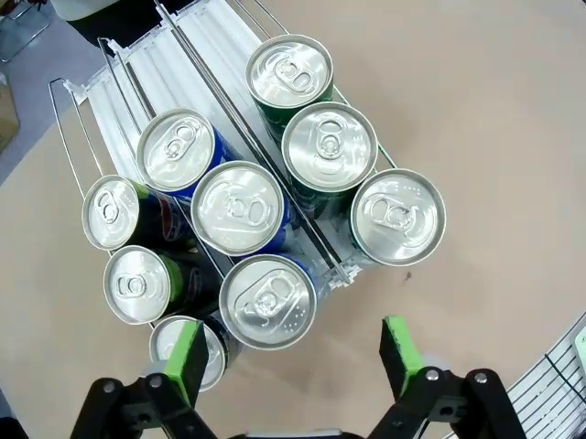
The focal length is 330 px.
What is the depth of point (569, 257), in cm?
28.7
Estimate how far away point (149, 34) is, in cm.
34.0
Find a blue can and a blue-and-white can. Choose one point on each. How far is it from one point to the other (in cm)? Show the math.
Blue can: pixel (181, 146), depth: about 18.1 cm
Blue-and-white can: pixel (243, 215), depth: about 17.5 cm
Offset in the image plane: about 5.6 cm
Depth offset = 18.1 - 17.5 = 0.6 cm
Straight-line distance = sqrt(offset in the image plane^2 + depth offset^2) = sqrt(5.6^2 + 0.6^2) = 5.6 cm
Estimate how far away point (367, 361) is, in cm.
30.0
